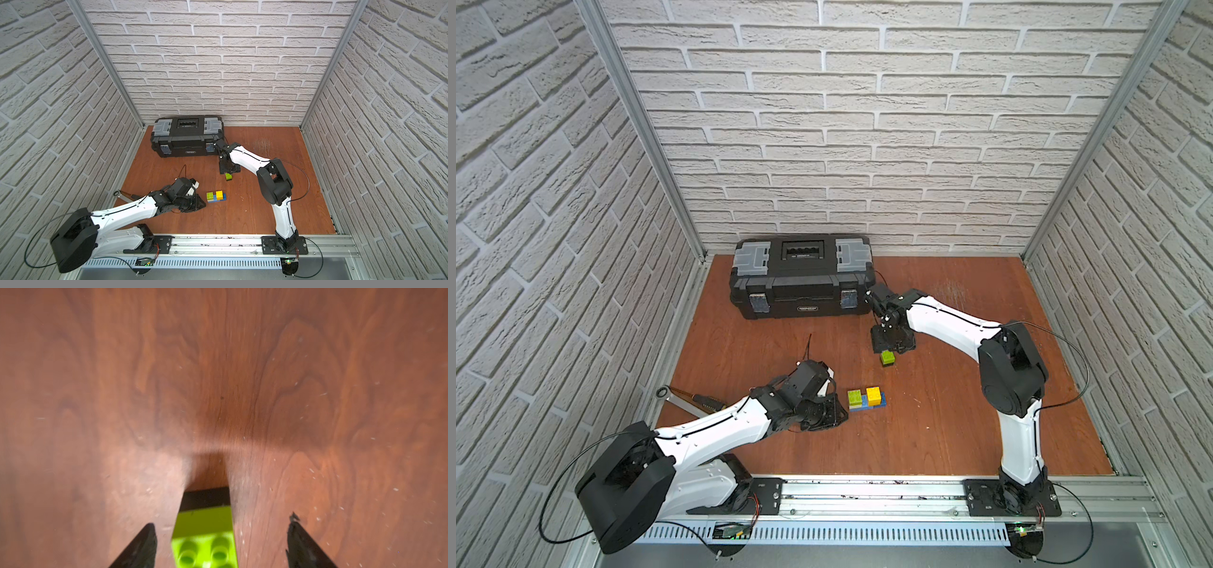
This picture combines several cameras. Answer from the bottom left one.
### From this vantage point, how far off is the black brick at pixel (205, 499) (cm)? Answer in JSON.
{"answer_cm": 12.6}

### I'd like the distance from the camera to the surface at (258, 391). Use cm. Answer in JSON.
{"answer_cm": 11.8}

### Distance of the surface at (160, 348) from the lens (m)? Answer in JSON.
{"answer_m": 0.111}

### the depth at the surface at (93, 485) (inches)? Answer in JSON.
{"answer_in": 5.3}

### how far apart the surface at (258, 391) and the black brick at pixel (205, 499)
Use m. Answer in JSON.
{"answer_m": 0.070}

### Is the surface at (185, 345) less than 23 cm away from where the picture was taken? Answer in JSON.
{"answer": true}

